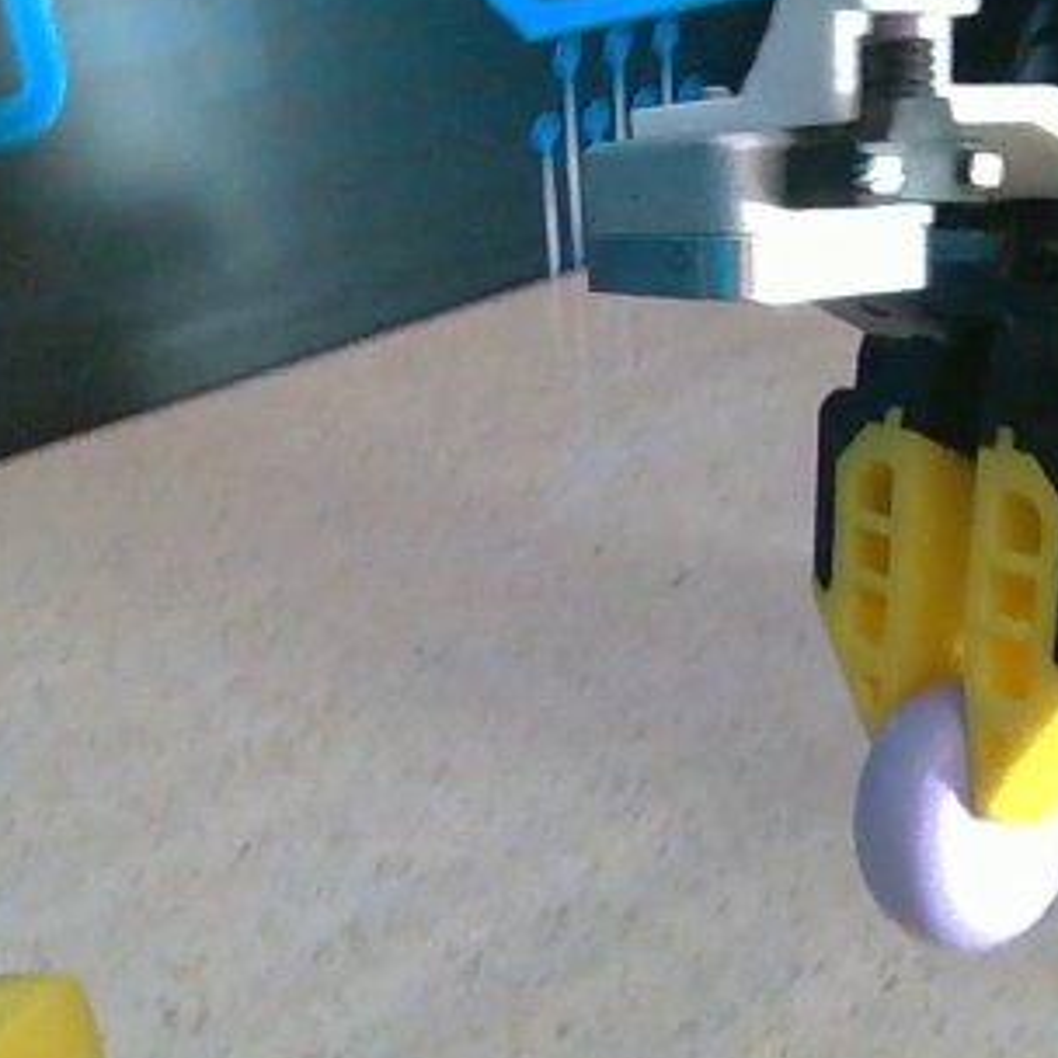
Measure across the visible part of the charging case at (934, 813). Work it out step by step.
Actual size: about 4.4 cm
Edge pixels: (869, 753), (1043, 913)
Size in pixels = sqrt((1043 - 869)^2 + (913 - 753)^2) = 236 px
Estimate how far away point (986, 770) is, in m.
0.23
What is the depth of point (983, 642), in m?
0.22
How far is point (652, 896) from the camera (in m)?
0.41
